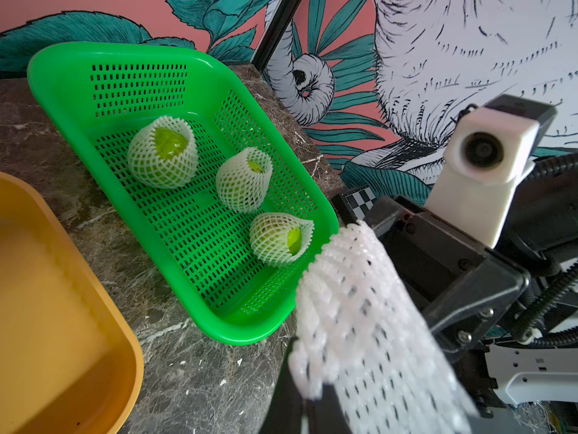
* **depth reading for point (483,319) (centimetres):** 13.8
* **depth reading for point (64,331) (centimetres):** 25.1
* **depth reading for point (458,305) (centimetres):** 11.9
* **depth reading for point (490,84) (centimetres):** 43.5
* **depth reading for point (24,126) (centimetres):** 30.9
